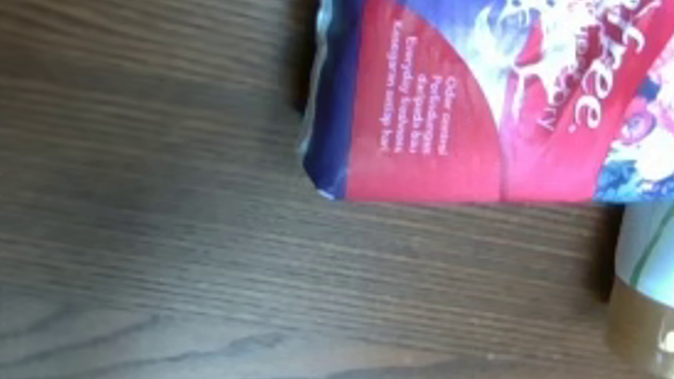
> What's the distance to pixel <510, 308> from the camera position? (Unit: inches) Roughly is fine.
13 inches
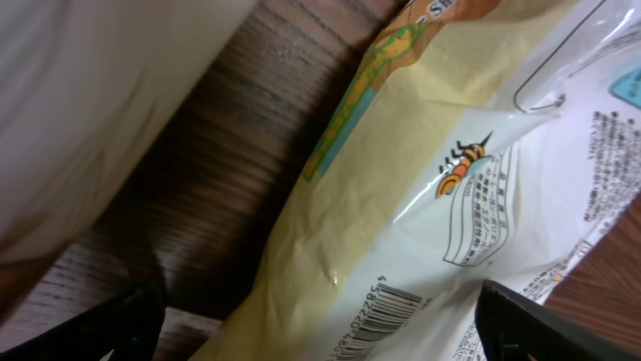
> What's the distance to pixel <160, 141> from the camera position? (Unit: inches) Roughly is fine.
3 inches
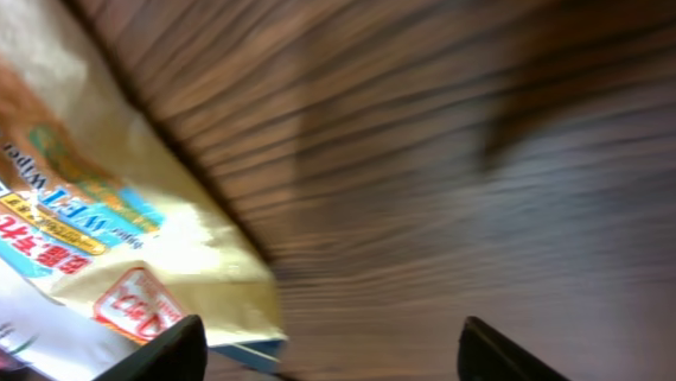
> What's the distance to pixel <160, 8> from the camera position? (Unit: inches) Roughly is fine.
4 inches
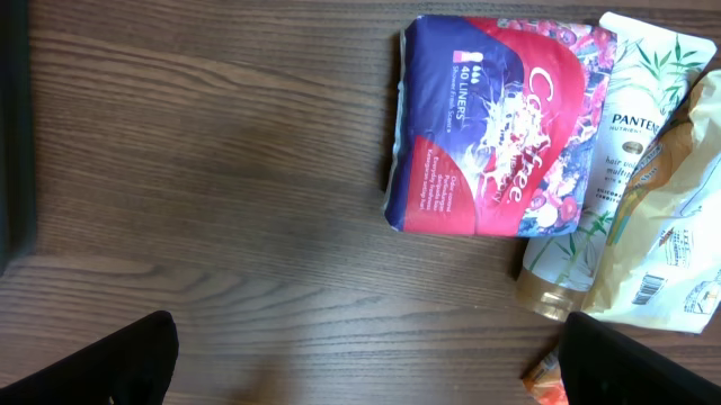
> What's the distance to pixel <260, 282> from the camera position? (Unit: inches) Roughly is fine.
12 inches
